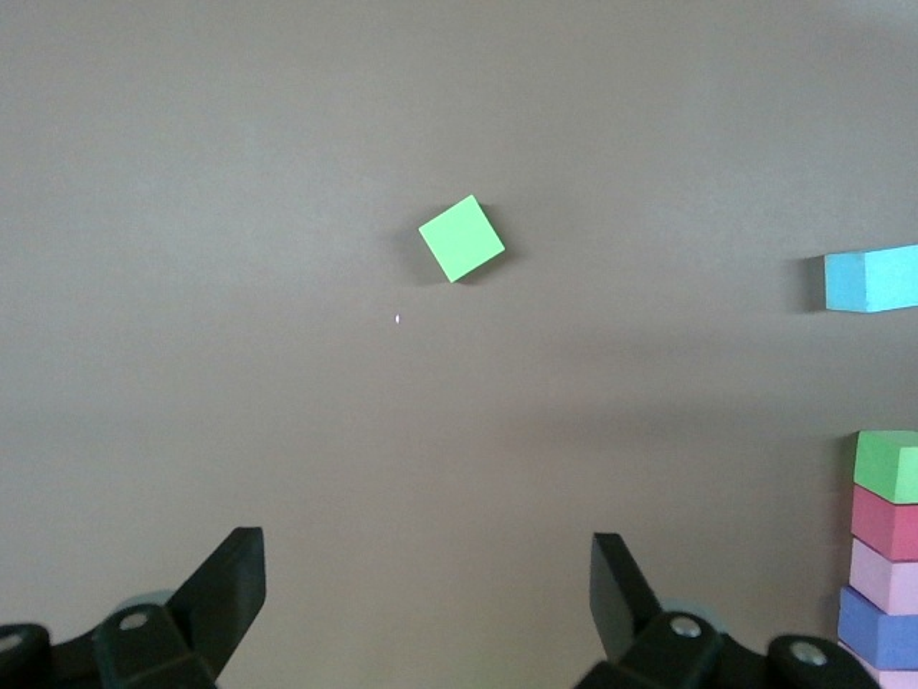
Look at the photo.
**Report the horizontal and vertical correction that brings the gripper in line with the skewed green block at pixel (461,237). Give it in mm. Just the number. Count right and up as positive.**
(7, 137)

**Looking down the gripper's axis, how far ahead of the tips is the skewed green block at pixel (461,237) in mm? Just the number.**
380

